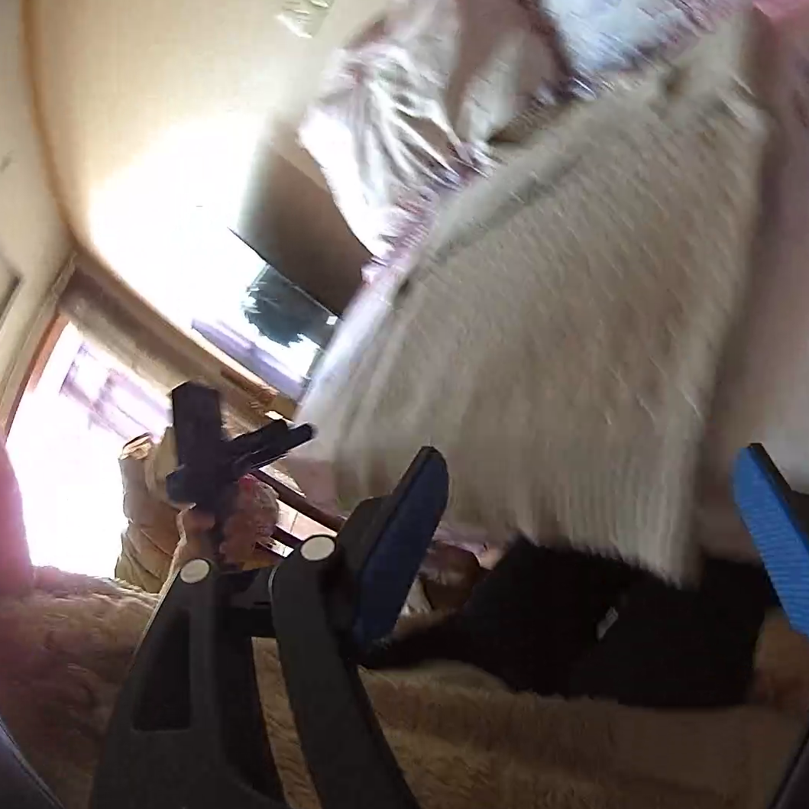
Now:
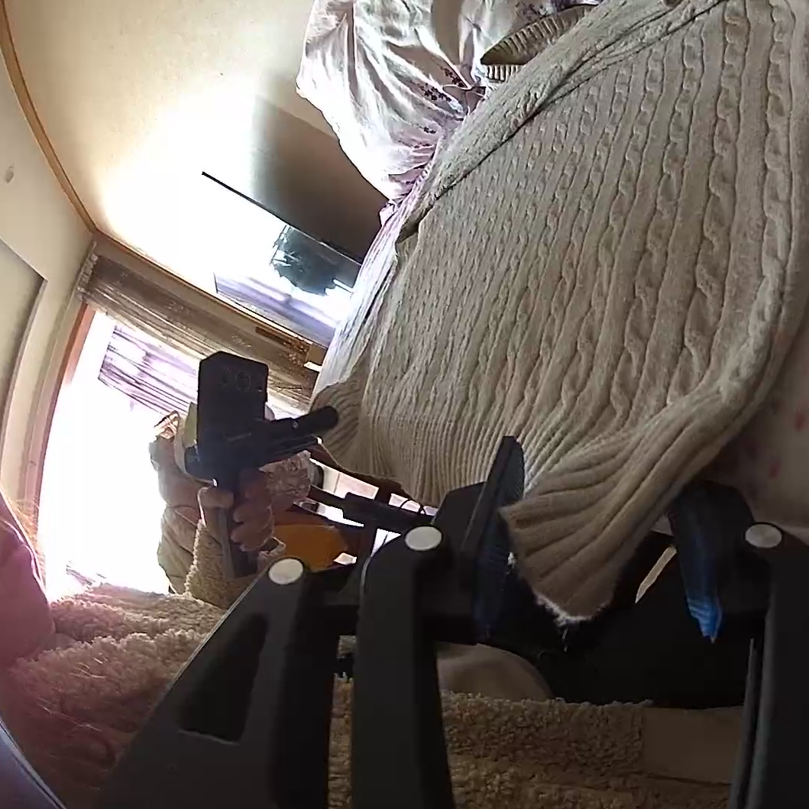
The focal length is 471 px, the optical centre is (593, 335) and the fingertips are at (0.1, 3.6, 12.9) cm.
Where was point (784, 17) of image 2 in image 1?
[745, 135]
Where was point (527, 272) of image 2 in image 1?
[533, 327]
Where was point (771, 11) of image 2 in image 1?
[736, 130]
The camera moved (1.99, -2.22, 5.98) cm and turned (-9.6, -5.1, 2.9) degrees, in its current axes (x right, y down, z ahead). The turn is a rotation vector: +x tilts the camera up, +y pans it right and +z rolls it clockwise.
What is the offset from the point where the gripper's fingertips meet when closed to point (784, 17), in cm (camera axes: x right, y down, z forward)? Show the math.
In image 1: (745, 135)
Lens distortion: too large to triangulate
Depth: about 15.9 cm
Right of the camera: about 8.4 cm
Down from the camera: about -14.0 cm
From the fingertips = (right, down, depth) - fingertips = (8.4, -14.0, 15.9) - (0.1, 3.6, 12.9) = (8.3, -17.6, 3.0) cm
Between the fingers? no
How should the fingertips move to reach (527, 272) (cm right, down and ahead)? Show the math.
In image 1: (533, 327)
Lens distortion: small
Corrected for the turn = (533, 327) rotated by (9.6, 5.1, -2.9) degrees = (572, 249)
Parallax in x = 572 - 527 = 45 px
Pixels from centre = 572 - 593 = -21 px
Depth = (focal length * move right - pixels from centre * move ahead) / parallax = (471 * 1.99 - (-21) * 5.98) / 45 = (937.29 - (-125.58)) / 45 = 1062.87 / 45 = 23.6 cm
Right of the camera = (x - centre x) * depth / focal length = (527 - 593) * 23.6 / 471 = -3.3 cm
Down from the camera = (y - centre y) * depth / focal length = (272 - 335) * 23.6 / 471 = -3.2 cm
From the fingertips = (right, down, depth) - fingertips = (-3.3, -3.2, 23.6) - (0.1, 3.6, 12.9) = (-3.4, -6.8, 10.7) cm
Between the fingers? no
